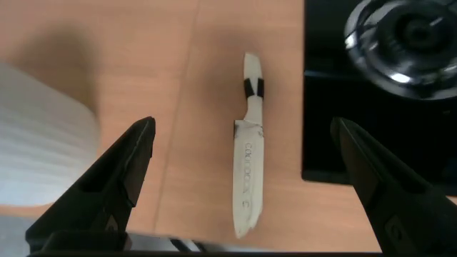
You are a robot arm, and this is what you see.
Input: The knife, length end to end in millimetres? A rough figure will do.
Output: About 279 millimeters, I think.
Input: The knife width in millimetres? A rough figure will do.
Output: Maybe 44 millimeters.
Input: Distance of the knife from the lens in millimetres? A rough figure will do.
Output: Looks like 326 millimeters.
